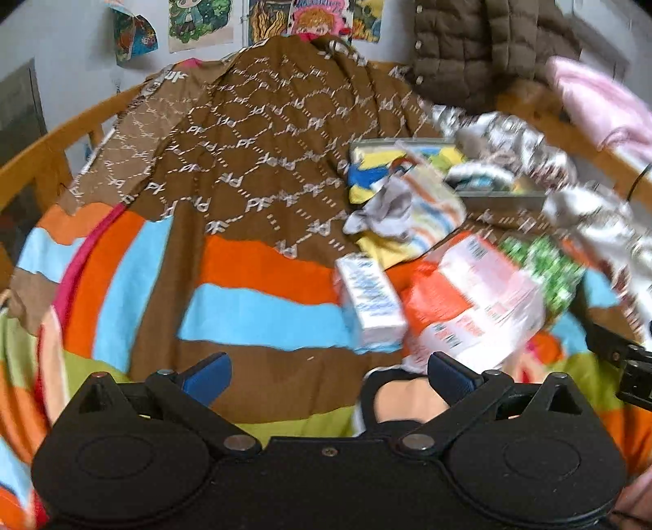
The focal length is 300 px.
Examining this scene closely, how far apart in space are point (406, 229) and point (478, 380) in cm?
33.6

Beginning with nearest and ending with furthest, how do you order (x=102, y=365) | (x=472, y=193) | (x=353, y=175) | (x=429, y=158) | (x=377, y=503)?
(x=377, y=503), (x=102, y=365), (x=472, y=193), (x=353, y=175), (x=429, y=158)

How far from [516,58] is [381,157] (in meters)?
0.493

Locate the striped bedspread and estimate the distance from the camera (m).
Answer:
[253,313], 0.292 m

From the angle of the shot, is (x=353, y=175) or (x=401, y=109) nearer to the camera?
(x=353, y=175)

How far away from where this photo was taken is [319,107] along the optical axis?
2.053 feet

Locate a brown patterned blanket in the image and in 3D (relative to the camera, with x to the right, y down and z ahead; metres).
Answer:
[244, 147], at (-0.147, -0.228, 0.472)

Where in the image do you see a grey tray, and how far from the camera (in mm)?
[501, 199], 455 mm

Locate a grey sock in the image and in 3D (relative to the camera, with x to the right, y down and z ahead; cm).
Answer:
(388, 208), at (8.2, -10.3, 42.1)

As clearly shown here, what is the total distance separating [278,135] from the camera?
543 mm

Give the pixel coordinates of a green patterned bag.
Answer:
[542,261]

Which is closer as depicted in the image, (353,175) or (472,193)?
(472,193)

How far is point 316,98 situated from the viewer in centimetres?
63.1

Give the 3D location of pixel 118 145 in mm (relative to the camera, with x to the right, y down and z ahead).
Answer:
(-429, -274, 463)

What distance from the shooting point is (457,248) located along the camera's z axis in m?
0.342

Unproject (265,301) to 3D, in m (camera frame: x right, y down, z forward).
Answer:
(-0.066, 0.021, 0.307)

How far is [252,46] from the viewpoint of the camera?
71.7 cm

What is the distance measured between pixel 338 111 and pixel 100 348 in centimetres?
67.0

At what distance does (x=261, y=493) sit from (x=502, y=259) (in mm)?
353

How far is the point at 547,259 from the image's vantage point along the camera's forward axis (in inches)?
13.41

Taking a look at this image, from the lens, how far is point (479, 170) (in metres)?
0.451

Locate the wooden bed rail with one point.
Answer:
[48,151]

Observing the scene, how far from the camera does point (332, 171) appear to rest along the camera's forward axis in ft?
1.907
